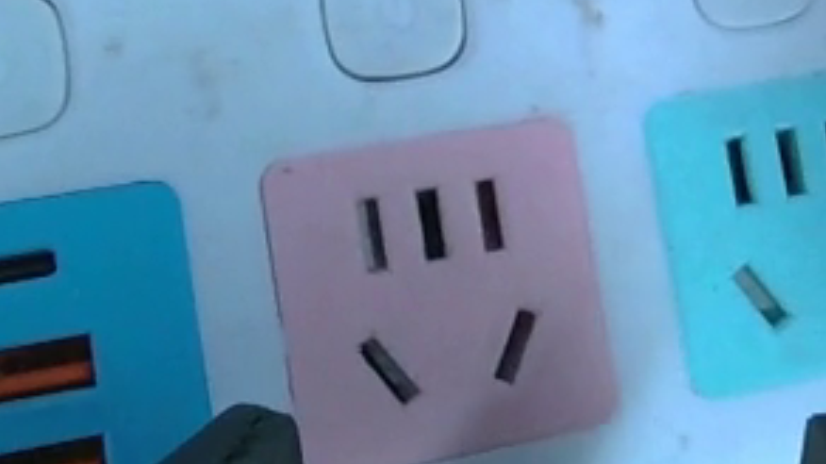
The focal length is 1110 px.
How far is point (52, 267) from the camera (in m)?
0.110
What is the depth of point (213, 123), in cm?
11.5
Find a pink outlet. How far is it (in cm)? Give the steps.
Position in the image: (442, 290)
Opposite edges: (410, 140), (465, 452)
Span in pixels = sqrt((465 - 410)^2 + (452 - 140)^2) = 317 px
Physical span: about 3.3 cm
Depth = focal length * physical span / span in pixels = 1110 * 3.3 / 317 = 11.6 cm
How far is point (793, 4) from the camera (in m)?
0.130
